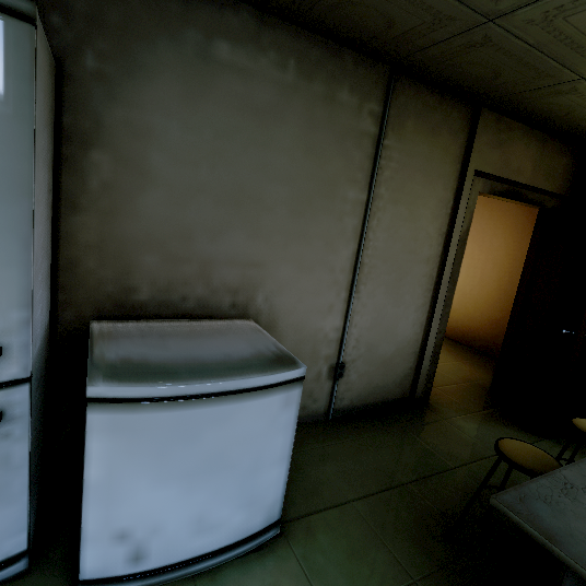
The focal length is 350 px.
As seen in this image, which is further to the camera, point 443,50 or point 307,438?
point 307,438

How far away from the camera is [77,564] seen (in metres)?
1.58

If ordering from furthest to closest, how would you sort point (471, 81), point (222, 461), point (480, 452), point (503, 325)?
1. point (503, 325)
2. point (480, 452)
3. point (471, 81)
4. point (222, 461)

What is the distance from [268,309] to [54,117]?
5.45 ft

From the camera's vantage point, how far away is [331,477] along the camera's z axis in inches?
95.1

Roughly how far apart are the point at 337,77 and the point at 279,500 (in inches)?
102

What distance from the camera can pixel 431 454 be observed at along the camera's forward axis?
286cm

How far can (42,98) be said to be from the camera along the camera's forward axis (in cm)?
127

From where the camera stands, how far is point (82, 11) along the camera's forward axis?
157 centimetres

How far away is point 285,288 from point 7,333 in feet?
5.42

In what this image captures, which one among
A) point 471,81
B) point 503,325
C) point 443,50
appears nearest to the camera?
point 443,50

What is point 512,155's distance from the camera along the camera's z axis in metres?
3.31

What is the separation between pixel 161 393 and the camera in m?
1.34

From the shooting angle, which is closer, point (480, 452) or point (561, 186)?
point (480, 452)

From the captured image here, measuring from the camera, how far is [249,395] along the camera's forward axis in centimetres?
154

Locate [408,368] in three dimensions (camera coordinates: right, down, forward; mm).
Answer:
(1093, 719, 3450)

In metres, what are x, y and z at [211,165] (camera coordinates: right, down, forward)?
(-0.50, -0.77, 2.05)

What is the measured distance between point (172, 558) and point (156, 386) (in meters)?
0.84

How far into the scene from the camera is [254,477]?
1690mm

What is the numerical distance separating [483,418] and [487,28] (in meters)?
3.24

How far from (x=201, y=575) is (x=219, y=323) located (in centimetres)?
122

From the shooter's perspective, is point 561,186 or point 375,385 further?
point 561,186

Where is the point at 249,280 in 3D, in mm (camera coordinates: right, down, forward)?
(-301, -90, 2384)
